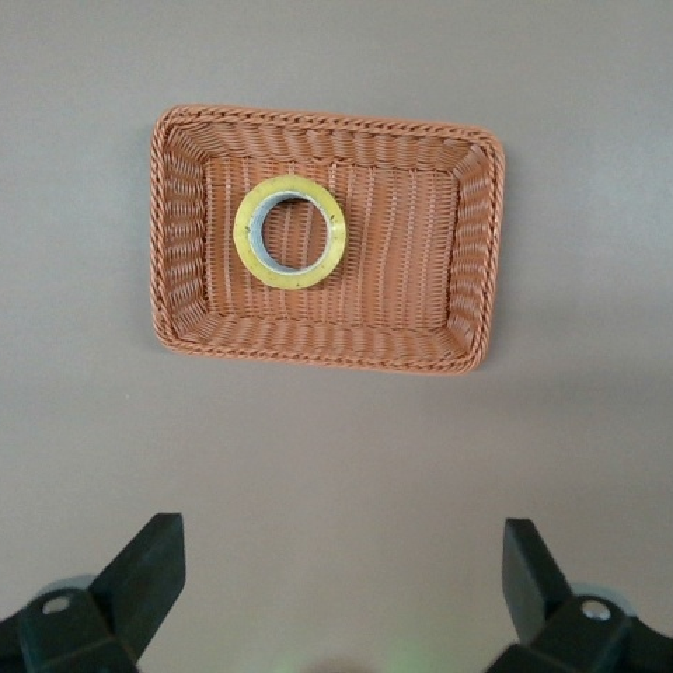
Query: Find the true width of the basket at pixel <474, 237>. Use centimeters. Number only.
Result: 24.2
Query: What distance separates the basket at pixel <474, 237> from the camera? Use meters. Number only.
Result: 0.560
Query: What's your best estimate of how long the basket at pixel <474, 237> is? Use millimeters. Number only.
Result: 345
